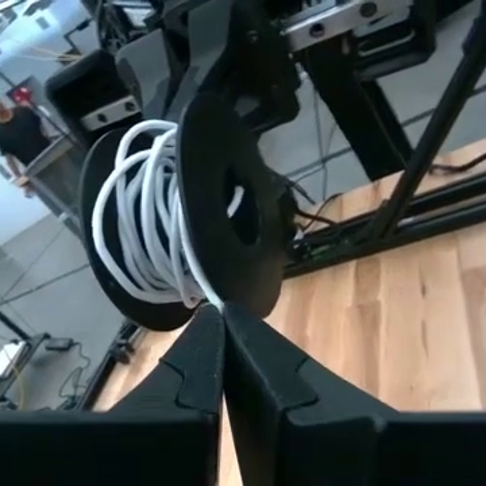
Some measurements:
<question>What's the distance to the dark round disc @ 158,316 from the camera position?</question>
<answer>about 138 millimeters</answer>
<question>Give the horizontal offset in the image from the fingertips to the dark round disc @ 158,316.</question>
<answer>left by 19 millimeters</answer>
